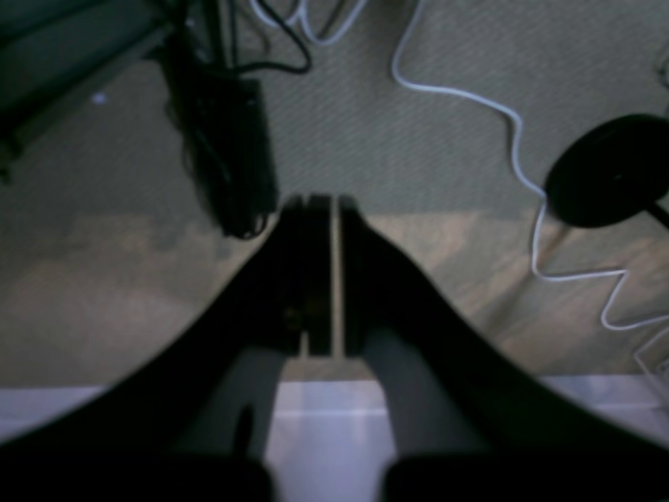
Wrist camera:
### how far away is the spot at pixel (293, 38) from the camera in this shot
approx. 46.4 cm

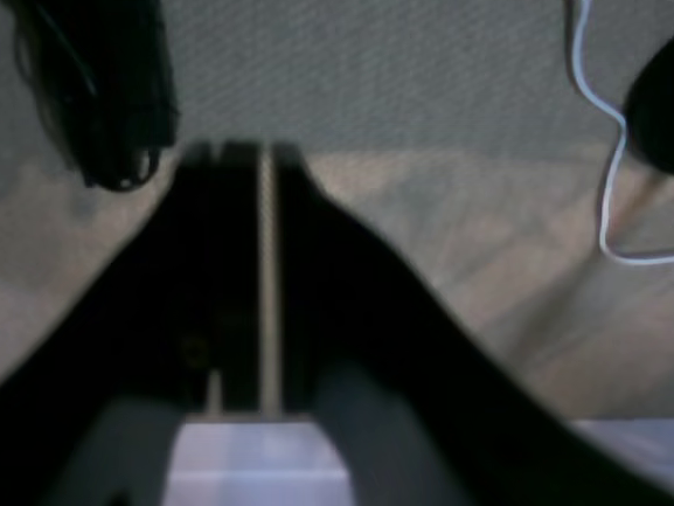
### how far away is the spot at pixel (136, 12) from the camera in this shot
approx. 46.7 cm

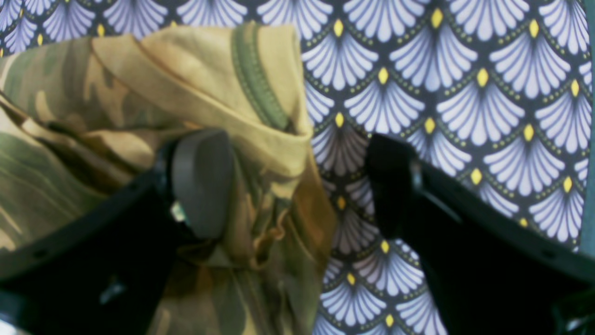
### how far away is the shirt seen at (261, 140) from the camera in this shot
approx. 10.0 cm

